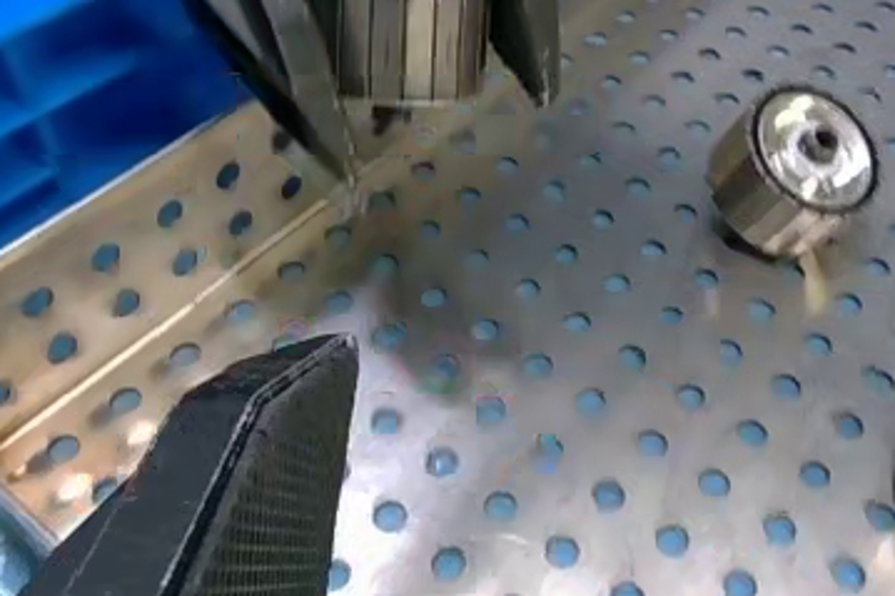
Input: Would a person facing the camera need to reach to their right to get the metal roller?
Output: No
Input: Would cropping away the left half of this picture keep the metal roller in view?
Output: Yes
